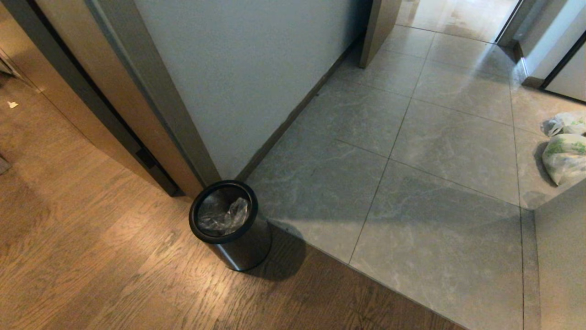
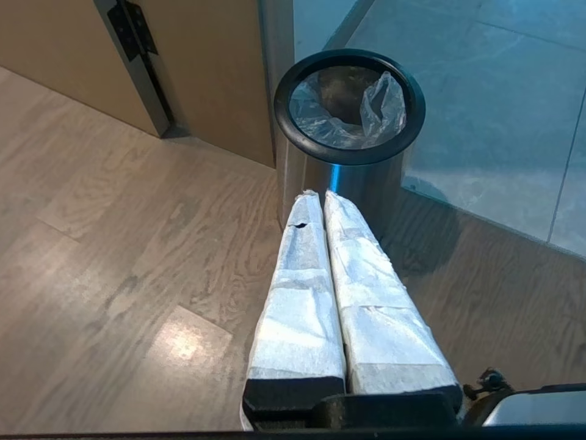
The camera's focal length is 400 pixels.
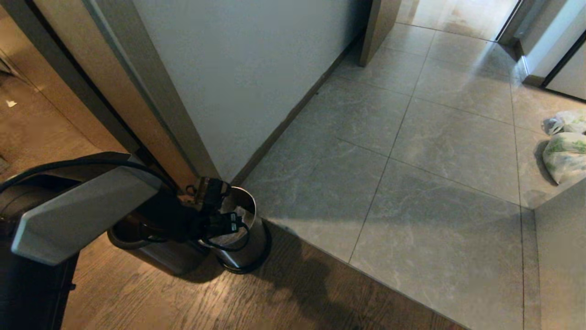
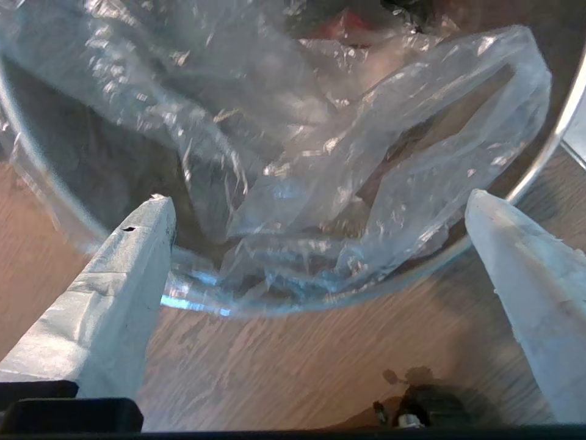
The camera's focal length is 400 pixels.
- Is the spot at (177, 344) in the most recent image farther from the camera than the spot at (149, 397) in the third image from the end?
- no
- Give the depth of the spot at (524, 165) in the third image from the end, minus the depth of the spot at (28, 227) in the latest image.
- 16.7 inches
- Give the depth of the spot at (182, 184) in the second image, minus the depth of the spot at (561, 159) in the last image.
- 16.3 inches
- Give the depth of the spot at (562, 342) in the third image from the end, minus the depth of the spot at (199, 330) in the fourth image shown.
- 7.6 inches
